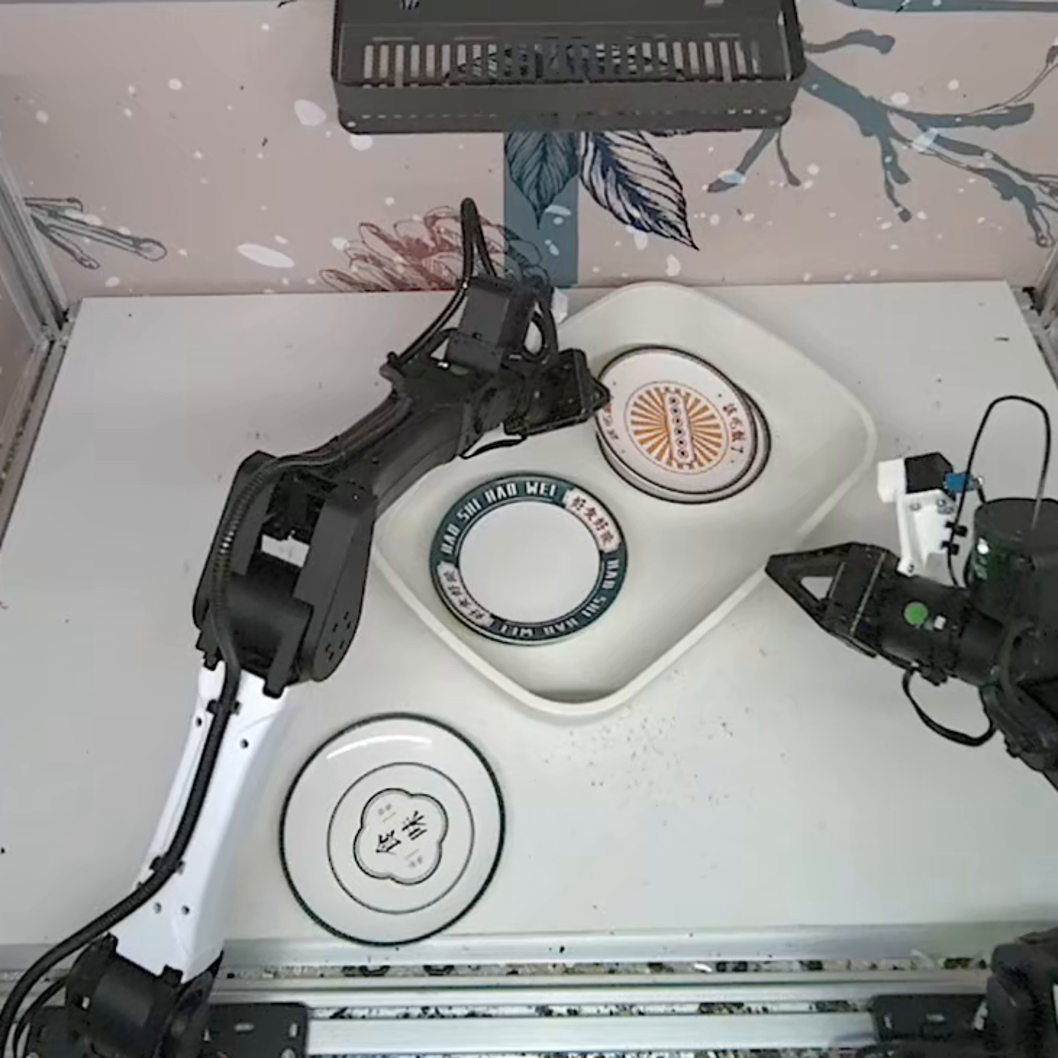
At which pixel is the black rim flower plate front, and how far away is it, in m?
(393, 831), 0.849 m
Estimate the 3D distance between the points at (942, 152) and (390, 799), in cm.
86.2
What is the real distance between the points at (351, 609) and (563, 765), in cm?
31.3
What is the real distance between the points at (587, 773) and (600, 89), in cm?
65.4
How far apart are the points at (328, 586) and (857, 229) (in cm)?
82.6
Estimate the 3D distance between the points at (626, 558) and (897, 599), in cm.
30.4
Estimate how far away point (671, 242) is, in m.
1.228
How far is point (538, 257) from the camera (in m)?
1.236
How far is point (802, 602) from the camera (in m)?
0.752
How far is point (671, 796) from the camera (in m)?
0.872
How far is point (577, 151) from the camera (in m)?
1.135
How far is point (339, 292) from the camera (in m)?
1.270
